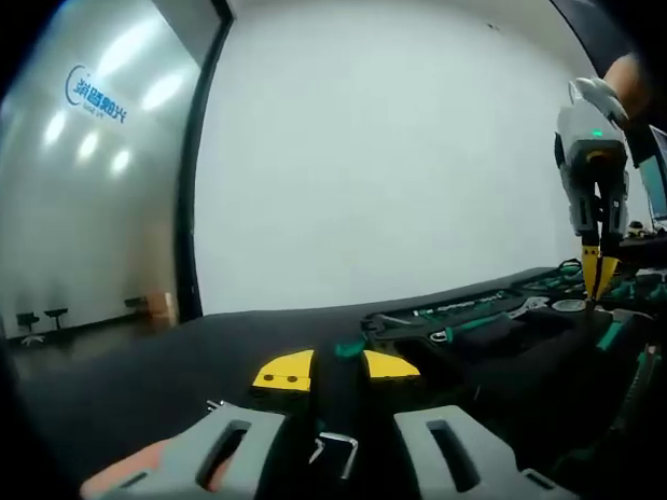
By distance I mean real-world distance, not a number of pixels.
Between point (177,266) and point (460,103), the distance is 1146 millimetres.
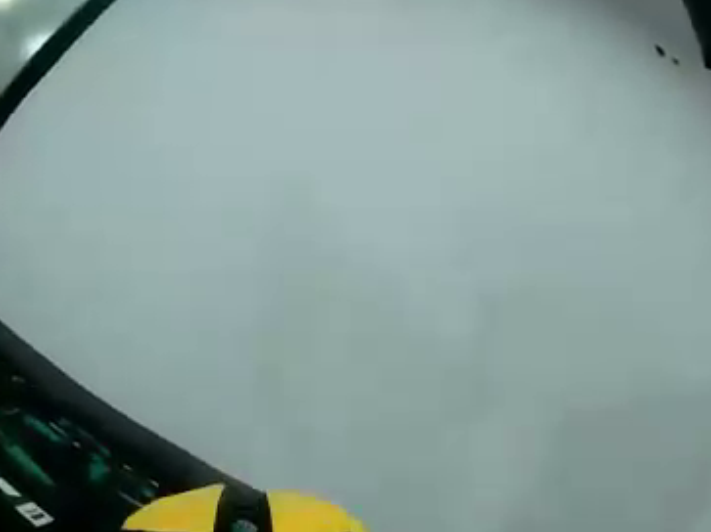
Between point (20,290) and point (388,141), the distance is 761 millimetres.
